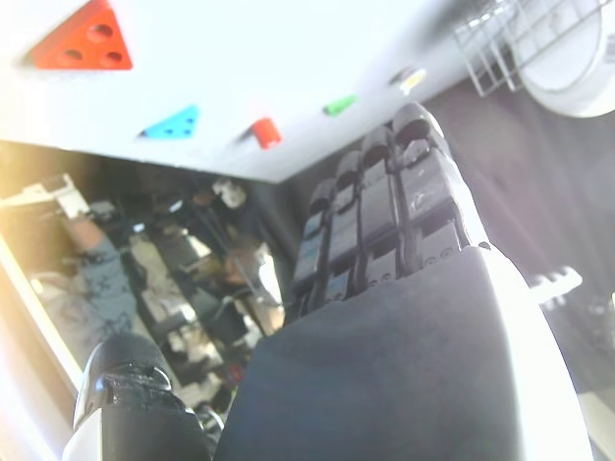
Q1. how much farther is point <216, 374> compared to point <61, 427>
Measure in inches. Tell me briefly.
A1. About 83 inches further away.

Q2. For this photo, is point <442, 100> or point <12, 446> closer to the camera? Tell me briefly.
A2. Looks like point <12, 446>.

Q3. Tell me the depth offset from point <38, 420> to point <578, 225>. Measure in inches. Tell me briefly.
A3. About 15 inches.

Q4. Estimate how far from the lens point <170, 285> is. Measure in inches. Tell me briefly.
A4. Depth: 93 inches.

